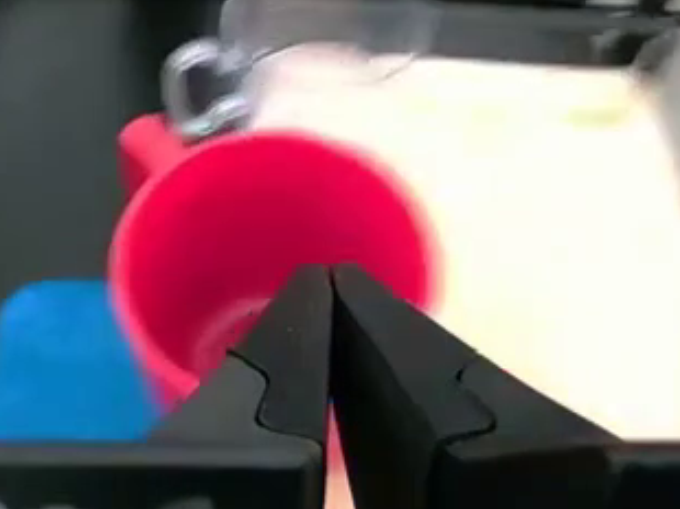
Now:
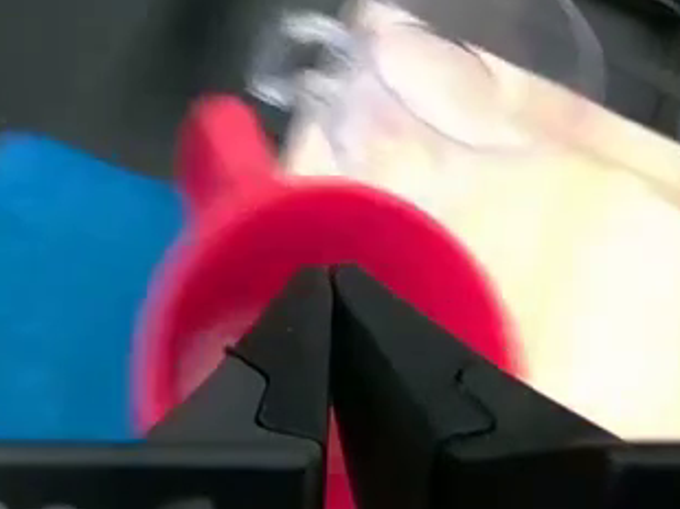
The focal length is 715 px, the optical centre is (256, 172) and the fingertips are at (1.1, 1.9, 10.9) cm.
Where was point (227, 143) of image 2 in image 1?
[144, 148]
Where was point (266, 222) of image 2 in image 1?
[194, 196]
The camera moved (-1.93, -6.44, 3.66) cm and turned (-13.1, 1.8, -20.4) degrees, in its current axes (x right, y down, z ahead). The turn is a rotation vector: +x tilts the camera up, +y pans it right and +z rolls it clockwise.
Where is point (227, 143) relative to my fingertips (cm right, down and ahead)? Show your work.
In image 1: (144, 148)
Lens distortion: small
Without the rotation = (144, 148) rotated by (13.1, -1.8, 20.4) degrees = (162, -61)
Parallax in y = -61 − 143 = -204 px
Pixels from centre = -61 − 172 = -233 px
Depth = (focal length × move down − pixels from centre × move ahead) / parallax = (715 × (-6.44) − (-233) × 3.66) / (-204) = (-4604.6 − (-852.78)) / (-204) = -3751.82 / (-204) = 18.4 cm
Right of the camera = (x − centre x) × depth / focal length = (227 − 256) × 18.4 / 715 = -0.7 cm
Down from the camera = (y − centre y) × depth / focal length = (143 − 172) × 18.4 / 715 = -0.7 cm
From the fingertips = (right, down, depth) − fingertips = (-0.7, -0.7, 18.4) − (1.1, 1.9, 10.9) = (-1.8, -2.6, 7.5) cm
Between the fingers? no
